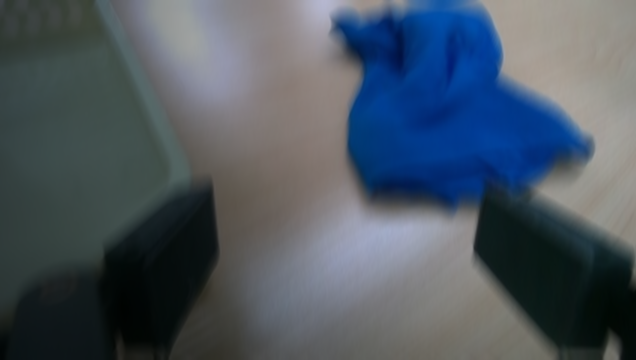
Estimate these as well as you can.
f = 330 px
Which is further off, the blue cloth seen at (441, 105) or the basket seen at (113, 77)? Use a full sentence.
Ranking the blue cloth seen at (441, 105) and the basket seen at (113, 77) by depth, the farther comes out as the basket.
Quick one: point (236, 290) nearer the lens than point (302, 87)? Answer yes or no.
yes
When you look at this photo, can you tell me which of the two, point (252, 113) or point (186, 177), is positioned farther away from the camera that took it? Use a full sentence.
Of the pair point (252, 113) and point (186, 177), the one farther out is point (252, 113).
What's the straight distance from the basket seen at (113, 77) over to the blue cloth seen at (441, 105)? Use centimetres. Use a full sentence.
In the real scene, the basket seen at (113, 77) and the blue cloth seen at (441, 105) are separated by 24.7 cm, point to point.
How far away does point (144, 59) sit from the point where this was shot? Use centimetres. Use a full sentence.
From the look of it, point (144, 59) is 27.3 cm from the camera.
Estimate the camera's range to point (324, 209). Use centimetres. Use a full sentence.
Seen from the camera, point (324, 209) lies at a depth of 19.3 cm.
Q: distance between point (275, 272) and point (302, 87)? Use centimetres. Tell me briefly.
From point (275, 272) to point (302, 87) it is 15.4 cm.
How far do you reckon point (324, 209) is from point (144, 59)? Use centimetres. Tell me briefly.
Straight-line distance, point (324, 209) to point (144, 59): 20.9 cm.
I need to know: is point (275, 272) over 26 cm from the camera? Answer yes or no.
no
